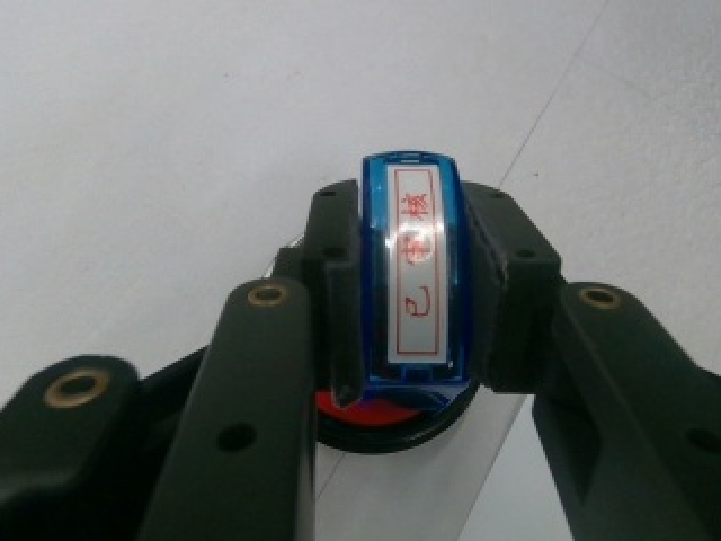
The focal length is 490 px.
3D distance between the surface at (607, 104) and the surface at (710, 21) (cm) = 8.3
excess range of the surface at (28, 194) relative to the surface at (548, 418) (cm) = 7.4
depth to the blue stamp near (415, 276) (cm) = 9.2
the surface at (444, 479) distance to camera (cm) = 13.8
